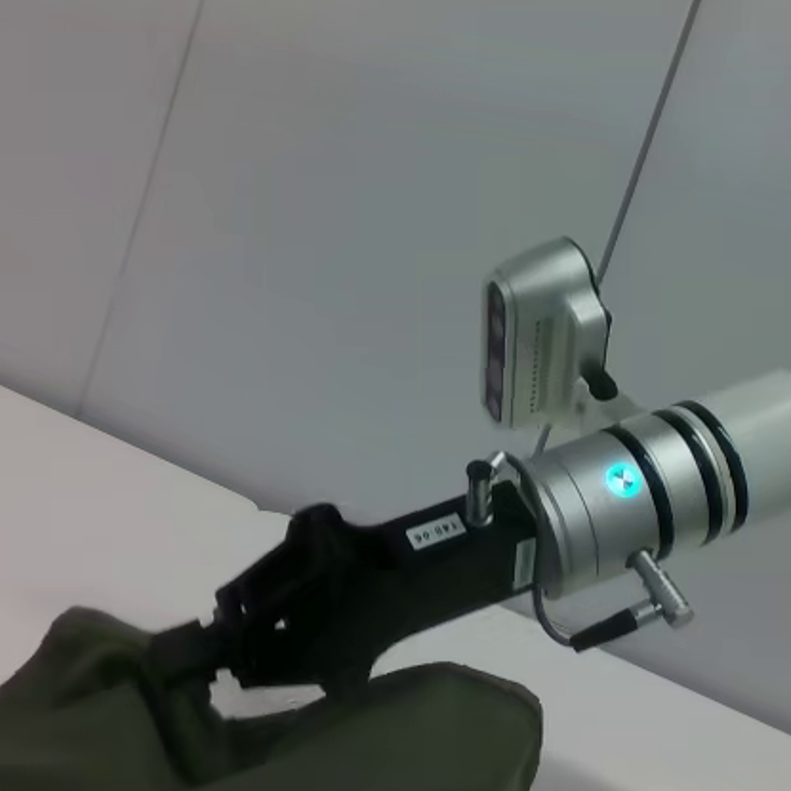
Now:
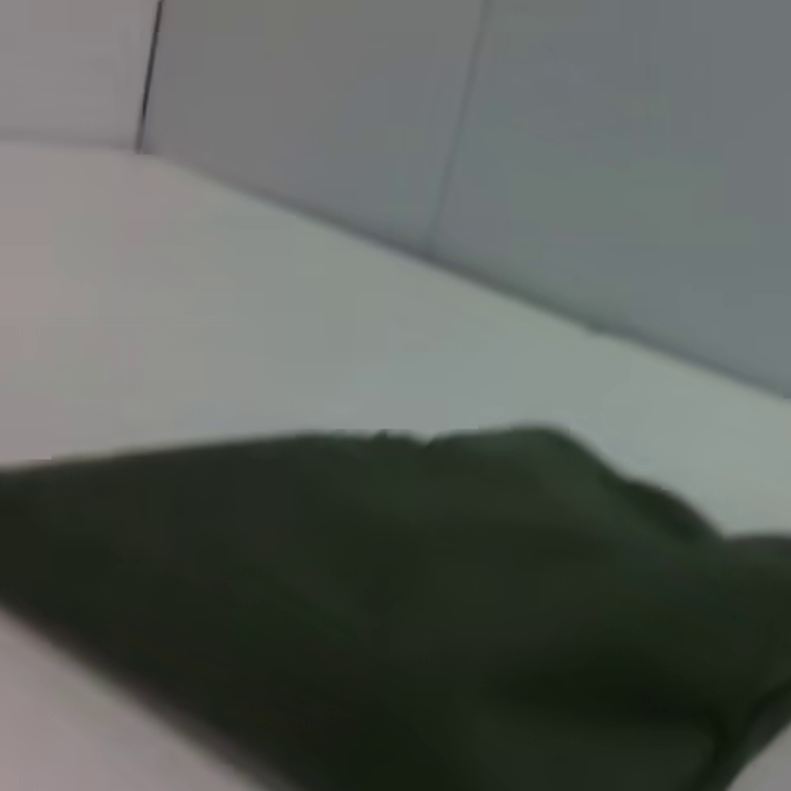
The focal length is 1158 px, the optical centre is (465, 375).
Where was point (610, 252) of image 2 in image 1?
[282, 423]
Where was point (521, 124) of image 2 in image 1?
[188, 279]
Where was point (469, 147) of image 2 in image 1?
[129, 298]
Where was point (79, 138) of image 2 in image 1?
out of view
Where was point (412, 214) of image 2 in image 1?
[59, 365]
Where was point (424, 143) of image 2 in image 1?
[76, 289]
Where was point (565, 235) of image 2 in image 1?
[233, 401]
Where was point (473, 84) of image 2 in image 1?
[136, 231]
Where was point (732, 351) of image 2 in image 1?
hidden
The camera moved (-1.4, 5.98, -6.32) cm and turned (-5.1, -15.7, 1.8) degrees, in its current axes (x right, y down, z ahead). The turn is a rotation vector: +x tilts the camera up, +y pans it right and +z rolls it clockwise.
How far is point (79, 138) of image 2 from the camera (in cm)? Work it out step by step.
Same point in image 1: out of view, so can't triangulate
Estimated depth ≈ 120.2 cm
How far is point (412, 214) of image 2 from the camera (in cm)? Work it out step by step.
Same point in image 1: (59, 365)
Lens distortion: small
Without the rotation = (59, 365) rotated by (5.1, 15.7, -1.8) degrees = (389, 272)
Shift in y = 272 - 214 = 58 px
Pixels from centre = 272 - 375 = -103 px
Depth = (focal length × move down - pixels from centre × move ahead) / shift = (1158 × 5.98 - (-103) × (-6.32)) / 58 = (6924.84 - 650.96) / 58 = 6273.88 / 58 = 108.2 cm
